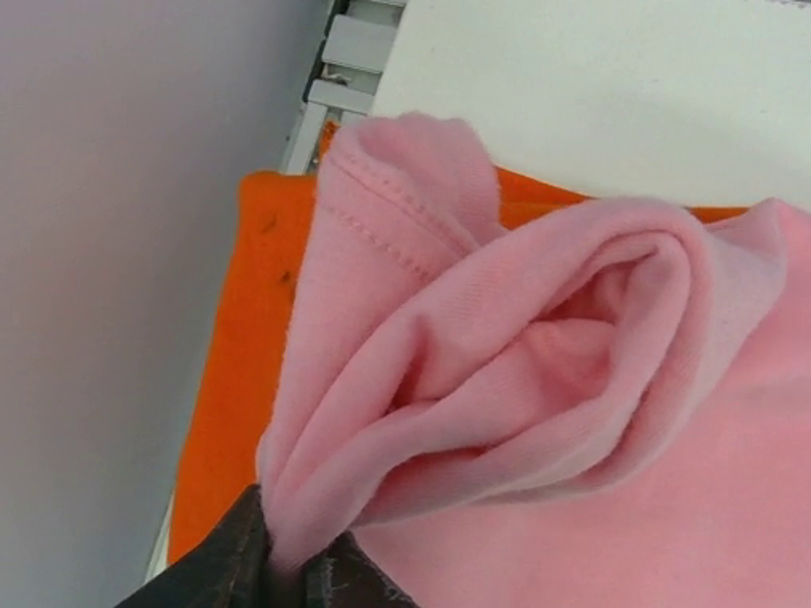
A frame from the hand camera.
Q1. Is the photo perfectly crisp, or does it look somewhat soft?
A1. Somewhat soft

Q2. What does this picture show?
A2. A dark gripper at the bottom edge holds up a bunched fold of pink fabric, with orange fabric beneath it and a white surface behind.

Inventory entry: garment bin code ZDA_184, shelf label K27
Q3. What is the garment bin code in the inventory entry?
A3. ZDA_184

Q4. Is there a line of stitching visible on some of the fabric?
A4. Yes, there is

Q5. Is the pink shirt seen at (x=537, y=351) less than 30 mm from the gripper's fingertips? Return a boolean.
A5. false

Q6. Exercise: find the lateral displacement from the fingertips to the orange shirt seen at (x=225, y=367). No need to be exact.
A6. 33 mm left

